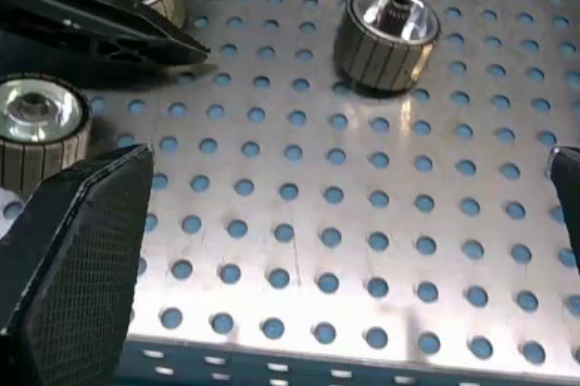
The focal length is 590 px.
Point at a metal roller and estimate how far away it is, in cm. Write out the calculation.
Location: (388, 33)
Opposite edges: (339, 23), (429, 57)
Apparent size = sqrt((429 - 339)^2 + (57 - 23)^2) = 96 px
Physical size: about 3.5 cm
Depth = focal length * physical size / apparent size = 590 * 3.5 / 96 = 21.5 cm
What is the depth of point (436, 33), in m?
0.206
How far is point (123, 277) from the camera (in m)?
0.086
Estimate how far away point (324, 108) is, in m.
0.221
